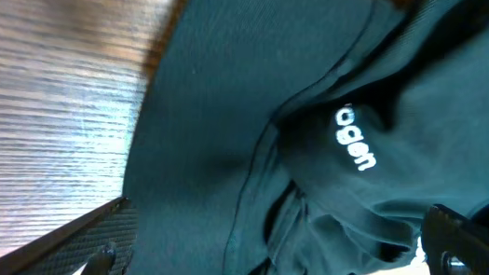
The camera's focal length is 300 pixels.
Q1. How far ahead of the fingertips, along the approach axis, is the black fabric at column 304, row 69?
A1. Around 0.045 m forward.

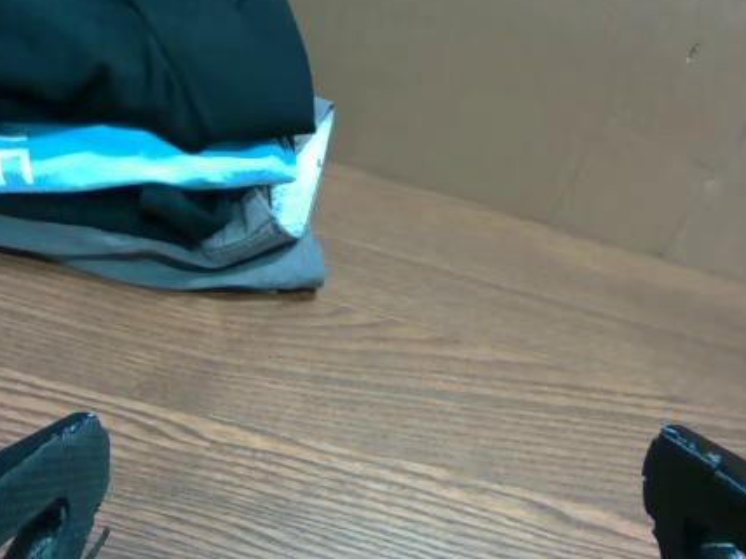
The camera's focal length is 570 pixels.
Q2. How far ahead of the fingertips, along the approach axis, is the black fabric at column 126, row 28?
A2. Around 0.259 m forward.

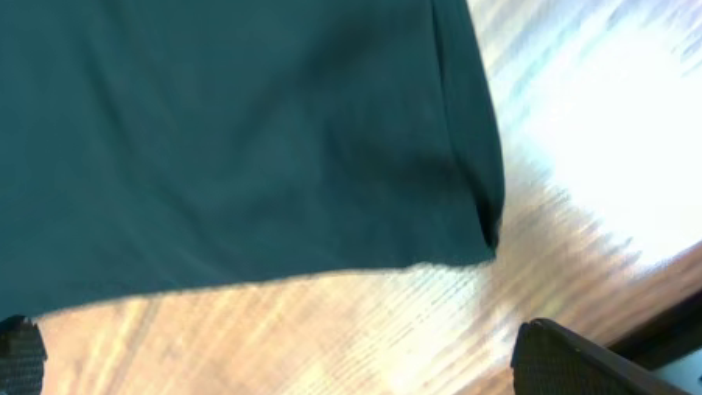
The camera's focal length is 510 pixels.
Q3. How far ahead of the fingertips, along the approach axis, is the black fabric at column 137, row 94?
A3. Around 0.159 m forward.

